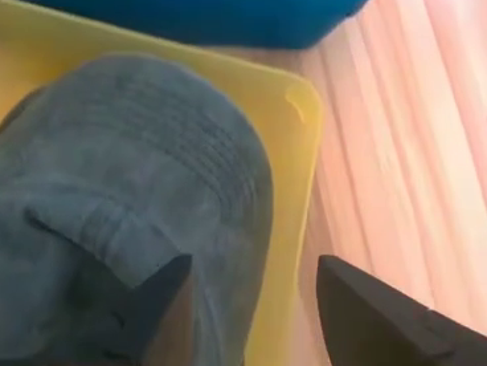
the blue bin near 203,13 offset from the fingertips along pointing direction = 6 inches
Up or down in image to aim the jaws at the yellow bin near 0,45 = up
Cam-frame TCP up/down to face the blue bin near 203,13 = up
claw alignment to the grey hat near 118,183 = 2 inches left / 0 inches up
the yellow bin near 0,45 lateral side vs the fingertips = left
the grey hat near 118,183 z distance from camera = 6 inches
